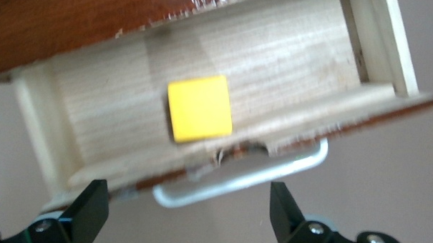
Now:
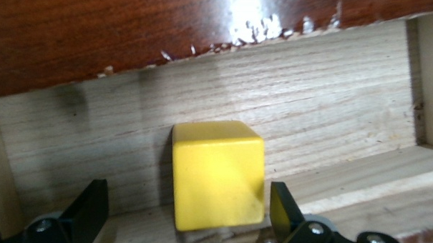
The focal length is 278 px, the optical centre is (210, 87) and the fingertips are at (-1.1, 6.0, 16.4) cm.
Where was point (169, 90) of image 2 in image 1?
[168, 58]
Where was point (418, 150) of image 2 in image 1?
[362, 86]
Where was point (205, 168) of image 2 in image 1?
[189, 99]
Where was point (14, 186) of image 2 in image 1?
[73, 132]
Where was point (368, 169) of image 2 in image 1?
[317, 101]
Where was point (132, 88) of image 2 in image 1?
[143, 59]
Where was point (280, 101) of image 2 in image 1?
[247, 59]
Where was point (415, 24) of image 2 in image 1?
out of view
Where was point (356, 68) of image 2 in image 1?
[303, 29]
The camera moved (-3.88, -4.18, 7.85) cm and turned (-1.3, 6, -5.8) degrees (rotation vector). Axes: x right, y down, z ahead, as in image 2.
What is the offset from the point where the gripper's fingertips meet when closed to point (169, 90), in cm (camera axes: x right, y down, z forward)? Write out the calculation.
In image 1: (168, 58)
Lens distortion: small
With the camera's turn undone = (168, 58) rotated by (1.3, -6, 5.8) degrees = (141, 45)
Shift in y = 45 - 90 = -45 px
Pixels from centre = 45 - 87 = -42 px
Depth = (focal length * move down - pixels from centre * move ahead) / shift = (278 * (-4.18) - (-42) * 7.85) / (-45) = (-1162.04 - (-329.7)) / (-45) = -832.34 / (-45) = 18.5 cm
Right of the camera = (x - centre x) * depth / focal length = (169 - 210) * 18.5 / 278 = -2.7 cm
Down from the camera = (y - centre y) * depth / focal length = (90 - 87) * 18.5 / 278 = 0.2 cm
From the fingertips = (right, down, depth) - fingertips = (-2.7, 0.2, 18.5) - (-1.1, 6.0, 16.4) = (-1.6, -5.8, 2.1) cm
Would closing now pinch that exact spot? no
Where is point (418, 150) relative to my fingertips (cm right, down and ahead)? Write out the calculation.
In image 1: (362, 86)
Lens distortion: small
With the camera's turn undone = (362, 86) rotated by (1.3, -6, 5.8) degrees = (326, 93)
Shift in x = 326 - 418 = -92 px
Pixels from centre = 326 - 210 = 116 px
Depth = (focal length * move right - pixels from centre * move ahead) / shift = (278 * (-3.88) - 116 * 7.85) / (-92) = (-1078.64 - 910.6) / (-92) = -1989.24 / (-92) = 21.6 cm
Right of the camera ≈ 16.4 cm
Down from the camera ≈ 5.0 cm
From the fingertips = (right, down, depth) - fingertips = (16.4, 5.0, 21.6) - (-1.1, 6.0, 16.4) = (17.5, -1.0, 5.2) cm
Would closing now pinch that exact spot? no
